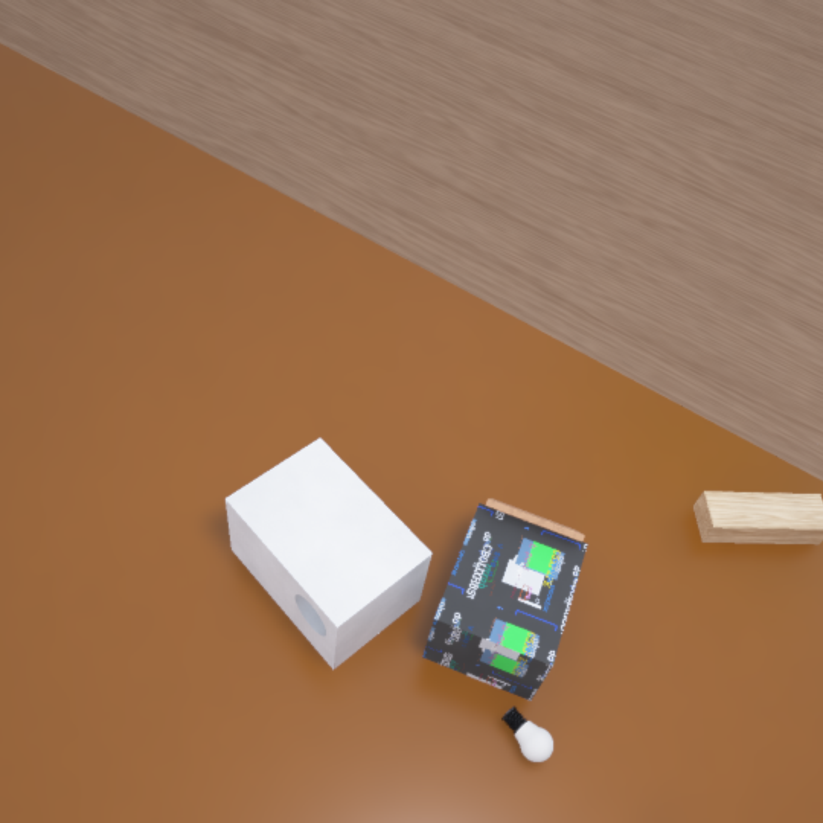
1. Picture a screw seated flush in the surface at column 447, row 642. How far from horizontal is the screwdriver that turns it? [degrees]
0
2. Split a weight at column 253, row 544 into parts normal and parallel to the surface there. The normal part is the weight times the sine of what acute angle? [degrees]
1
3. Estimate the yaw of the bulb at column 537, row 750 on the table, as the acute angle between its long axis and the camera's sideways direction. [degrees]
49
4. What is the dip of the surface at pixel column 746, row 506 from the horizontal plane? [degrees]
0
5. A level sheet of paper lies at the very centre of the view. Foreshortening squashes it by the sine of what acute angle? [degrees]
53
